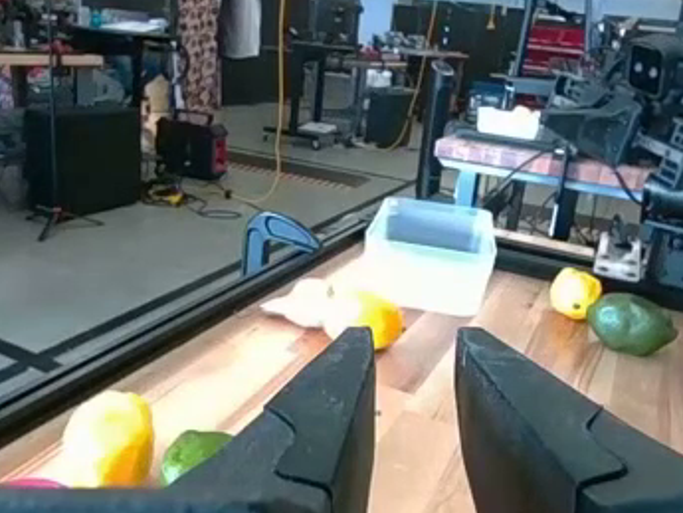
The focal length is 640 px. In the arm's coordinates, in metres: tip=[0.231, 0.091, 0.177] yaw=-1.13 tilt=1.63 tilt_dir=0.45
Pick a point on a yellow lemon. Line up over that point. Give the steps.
Yellow lemon: at (105, 452)
Where the gripper would land: below the picture
Offset right in the picture ~ -0.126 m
Offset up in the picture ~ 0.176 m
Picture right, in the arm's axes = (cos(yaw), sin(yaw)) = (cos(-1.13), sin(-1.13)) = (0.427, -0.904)
Picture up, in the arm's axes = (-sin(yaw), cos(yaw)) = (0.904, 0.427)
Move = offset right * picture right + offset up * picture up = -0.126 * (0.427, -0.904) + 0.176 * (0.904, 0.427) = (0.105, 0.189) m
Goal = tip + move = (0.231, 0.091) + (0.105, 0.189) = (0.336, 0.280) m
Length of the move = sqrt(0.105**2 + 0.189**2) = 0.216 m
Lined up before moving (within 0.02 m)? 0.216 >= 0.02, so no
